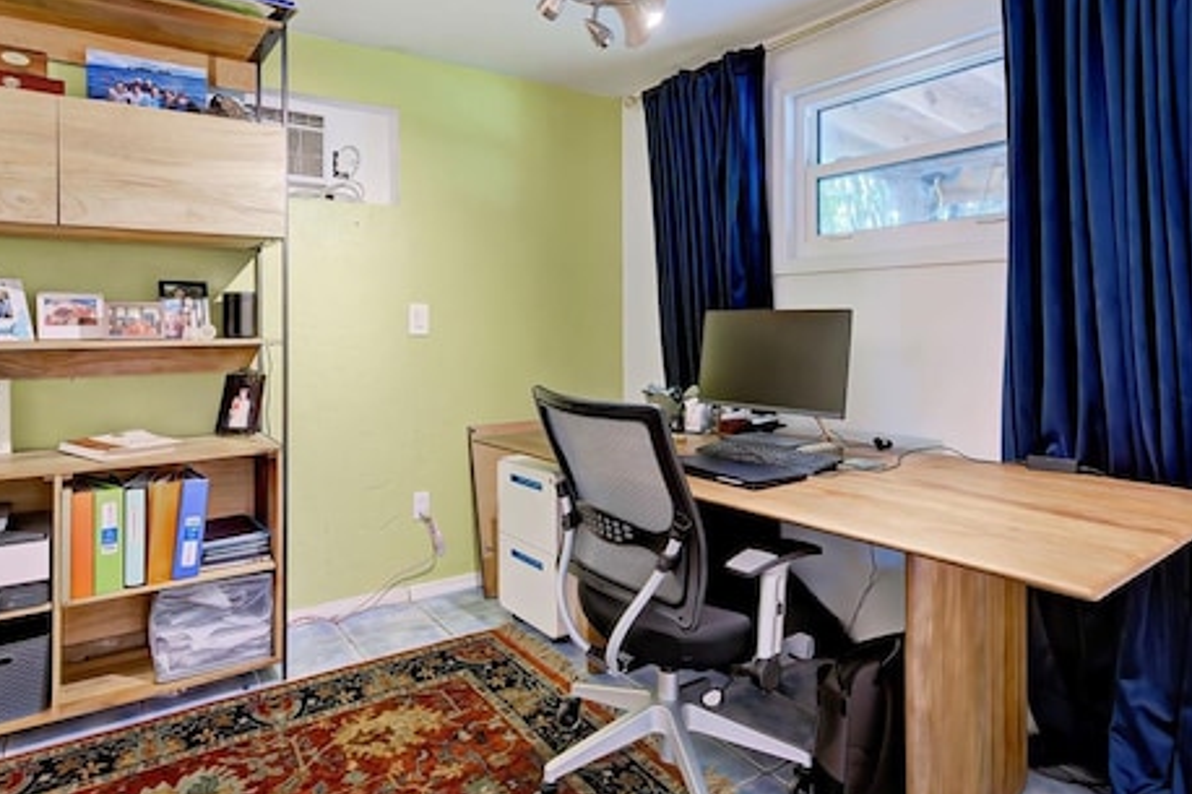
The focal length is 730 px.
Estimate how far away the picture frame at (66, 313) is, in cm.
216.2
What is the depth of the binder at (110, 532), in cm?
202.0
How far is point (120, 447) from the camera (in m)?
2.172
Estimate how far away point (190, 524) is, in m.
2.107
